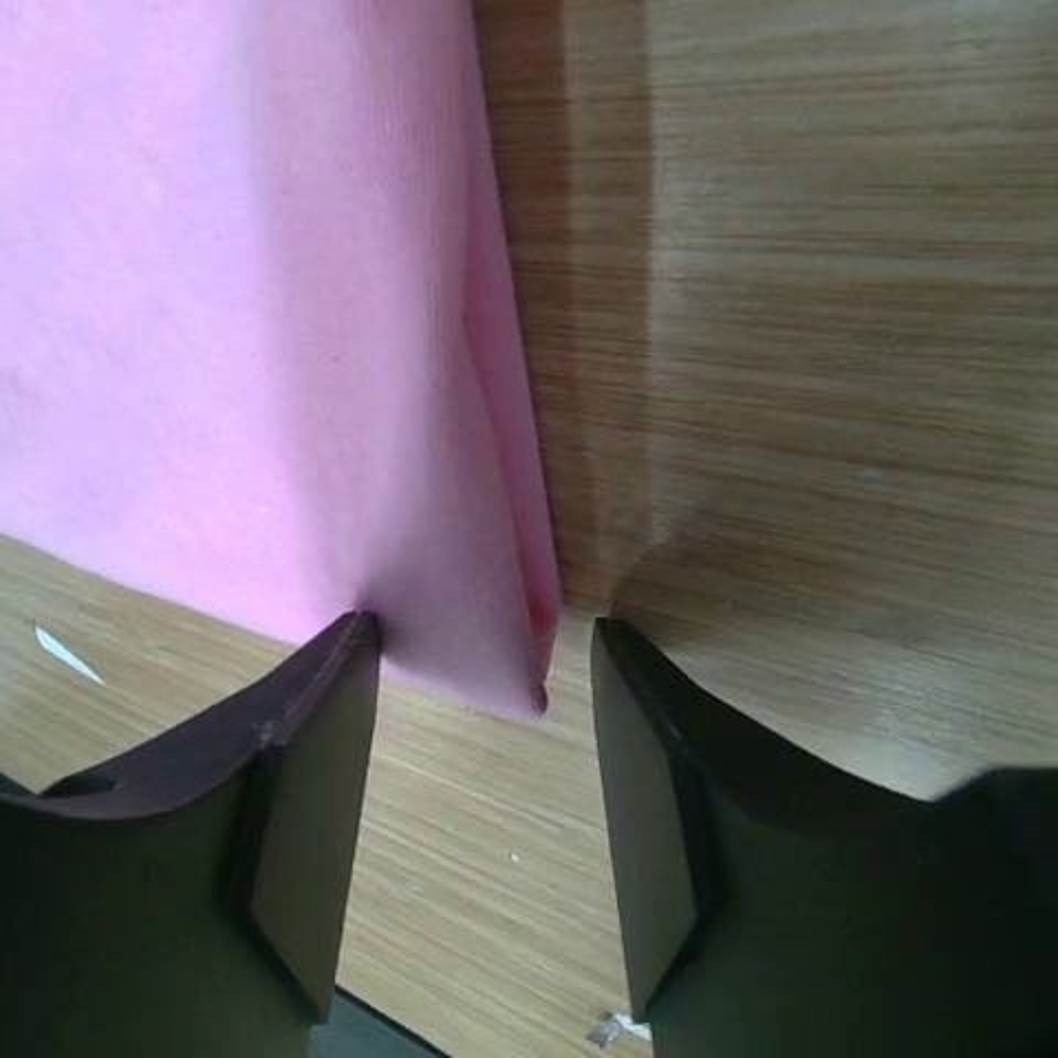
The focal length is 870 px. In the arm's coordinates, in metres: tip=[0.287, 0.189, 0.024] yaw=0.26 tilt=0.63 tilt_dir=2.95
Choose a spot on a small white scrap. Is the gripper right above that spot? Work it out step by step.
Small white scrap: pixel (49, 644)
Where the gripper would land: (480, 632)
Error right in the image ≈ -0.199 m
Error up in the image ≈ -0.115 m
Image right, in the arm's axes = (cos(yaw), sin(yaw)) = (cos(0.26), sin(0.26)) = (0.966, 0.257)
Image up, in the arm's axes = (-sin(yaw), cos(yaw)) = (-0.257, 0.966)
Move = error right × image right + error up × image up = -0.199 × (0.966, 0.257) + (-0.115) × (-0.257, 0.966) = (-0.163, -0.162) m
New position = tip + move = (0.287, 0.189) + (-0.163, -0.162) = (0.124, 0.027) m
Distance to move = √((-0.163)² + (-0.162)²) = 0.230 m
Lined up (within 0.02 m)? 0.230 ≥ 0.02, so no
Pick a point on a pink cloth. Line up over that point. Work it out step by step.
Pink cloth: pixel (148, 274)
Where the gripper would land: (480, 632)
Error right in the image ≈ -0.064 m
Error up in the image ≈ 0.052 m
Image right, in the arm's axes = (cos(yaw), sin(yaw)) = (cos(0.26), sin(0.26)) = (0.966, 0.257)
Image up, in the arm's axes = (-sin(yaw), cos(yaw)) = (-0.257, 0.966)
Move = error right × image right + error up × image up = -0.064 × (0.966, 0.257) + 0.052 × (-0.257, 0.966) = (-0.075, 0.034) m
New position = tip + move = (0.287, 0.189) + (-0.075, 0.034) = (0.212, 0.223) m
Distance to move = √((-0.075)² + 0.034²) = 0.082 m
Already lined up (within 0.02 m)? 0.082 ≥ 0.02, so no
